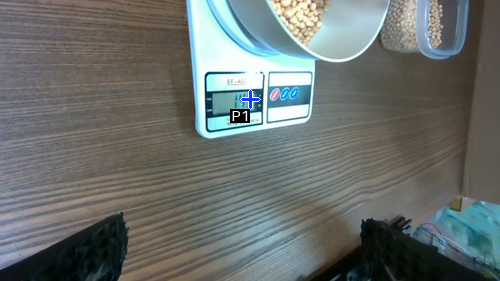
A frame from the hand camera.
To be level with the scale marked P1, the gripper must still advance 18 cm.
